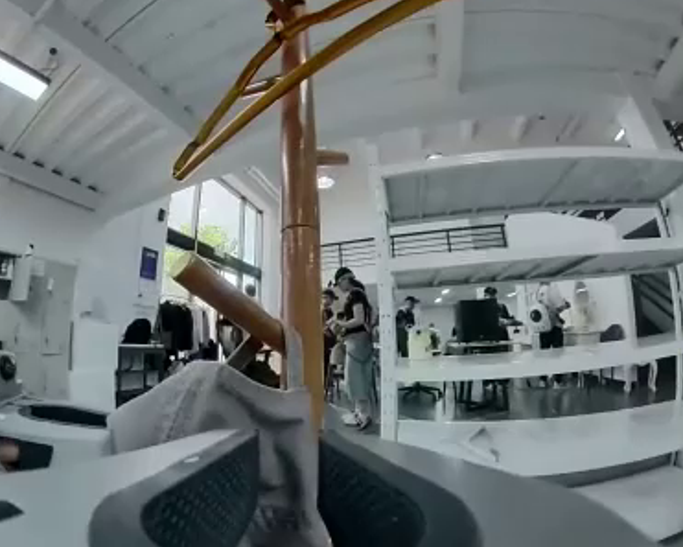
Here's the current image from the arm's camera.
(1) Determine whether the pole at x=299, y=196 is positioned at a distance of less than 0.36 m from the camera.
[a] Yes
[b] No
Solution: a
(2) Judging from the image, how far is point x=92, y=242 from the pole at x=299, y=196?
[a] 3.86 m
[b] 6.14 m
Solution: a
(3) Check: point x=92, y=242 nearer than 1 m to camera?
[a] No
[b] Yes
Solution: a
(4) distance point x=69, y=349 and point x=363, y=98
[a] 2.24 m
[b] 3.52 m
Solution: b
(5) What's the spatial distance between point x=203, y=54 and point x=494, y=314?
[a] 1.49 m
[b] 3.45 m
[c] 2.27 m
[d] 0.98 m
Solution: b
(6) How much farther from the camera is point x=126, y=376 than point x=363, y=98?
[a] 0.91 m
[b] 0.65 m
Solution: b
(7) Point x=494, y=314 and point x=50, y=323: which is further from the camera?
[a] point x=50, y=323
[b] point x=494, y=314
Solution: b
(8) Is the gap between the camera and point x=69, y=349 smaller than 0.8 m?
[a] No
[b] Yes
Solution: a
